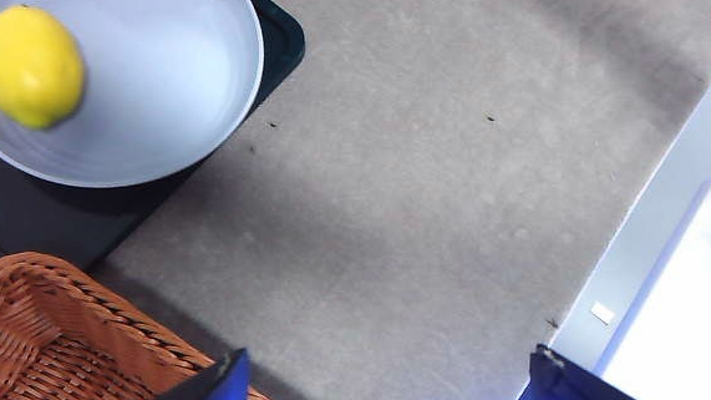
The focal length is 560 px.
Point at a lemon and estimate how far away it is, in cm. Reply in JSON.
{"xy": [35, 65], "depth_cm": 35.1}
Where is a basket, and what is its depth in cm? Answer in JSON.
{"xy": [71, 361], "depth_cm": 35.8}
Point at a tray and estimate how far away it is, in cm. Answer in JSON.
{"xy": [35, 219], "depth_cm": 37.8}
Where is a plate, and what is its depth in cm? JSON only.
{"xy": [171, 62], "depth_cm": 42.0}
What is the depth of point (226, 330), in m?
0.379
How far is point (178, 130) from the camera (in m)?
0.407
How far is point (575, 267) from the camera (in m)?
0.417
